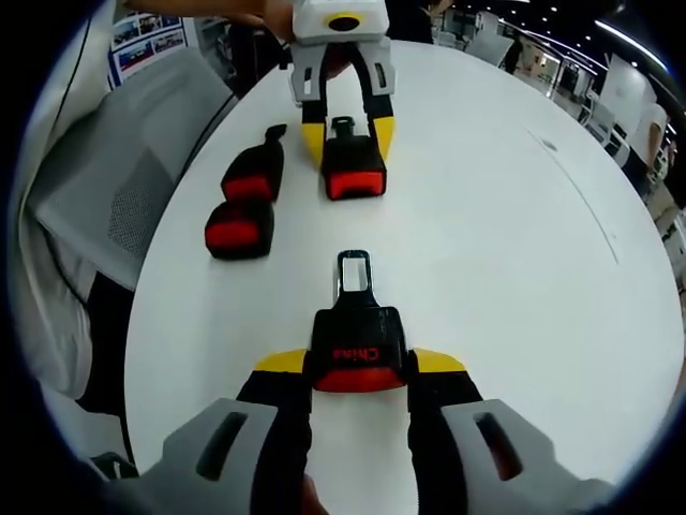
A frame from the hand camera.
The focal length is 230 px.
distance from the surface at column 295, row 195 to the surface at column 443, row 330 (centimeters):
16.8
sensor-to-surface at column 391, row 70 distance (centimeters):
15.8
the surface at column 391, row 423 depth (from camera) (centimeters):
10.7
greater camera distance (the surface at column 368, row 253, the surface at column 295, row 195):
surface at column 295, row 195
the surface at column 443, row 330 distance to camera (centimeters):
13.7
